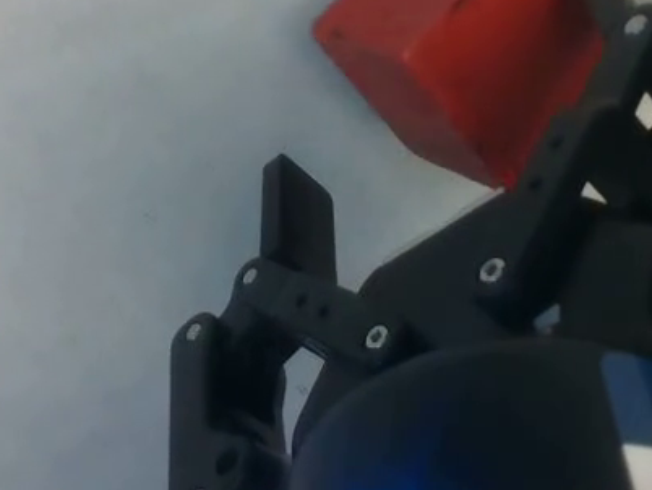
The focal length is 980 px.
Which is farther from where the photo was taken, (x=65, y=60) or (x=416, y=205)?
(x=416, y=205)

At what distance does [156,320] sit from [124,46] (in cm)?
10.8

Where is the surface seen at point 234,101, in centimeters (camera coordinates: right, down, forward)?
(-2.7, -4.3, 29.2)

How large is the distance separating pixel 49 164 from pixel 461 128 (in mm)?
142

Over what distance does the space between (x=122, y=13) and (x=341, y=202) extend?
0.299 feet

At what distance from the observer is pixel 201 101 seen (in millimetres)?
292

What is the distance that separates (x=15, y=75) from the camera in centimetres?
28.5

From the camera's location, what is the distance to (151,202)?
31.6 cm

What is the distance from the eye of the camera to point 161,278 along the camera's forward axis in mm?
336

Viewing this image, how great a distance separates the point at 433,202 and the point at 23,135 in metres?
0.130

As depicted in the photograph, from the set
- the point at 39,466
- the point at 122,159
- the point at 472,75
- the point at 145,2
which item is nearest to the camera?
the point at 472,75

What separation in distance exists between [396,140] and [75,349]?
0.142m

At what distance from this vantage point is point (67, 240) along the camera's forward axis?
325 millimetres

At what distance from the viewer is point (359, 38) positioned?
234 millimetres

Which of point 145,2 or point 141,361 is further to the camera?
point 141,361

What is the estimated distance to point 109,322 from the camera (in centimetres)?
34.8

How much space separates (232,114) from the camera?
0.295 m

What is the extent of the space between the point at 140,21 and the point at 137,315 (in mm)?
114

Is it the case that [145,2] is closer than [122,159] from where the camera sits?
Yes

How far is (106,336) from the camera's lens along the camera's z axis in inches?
13.88

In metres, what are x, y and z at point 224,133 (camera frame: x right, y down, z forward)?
(-0.031, -0.034, 0.300)

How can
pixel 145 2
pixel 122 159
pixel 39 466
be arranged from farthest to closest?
pixel 39 466, pixel 122 159, pixel 145 2

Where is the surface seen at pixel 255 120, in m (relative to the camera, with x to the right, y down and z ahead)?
(-0.021, -0.038, 0.297)
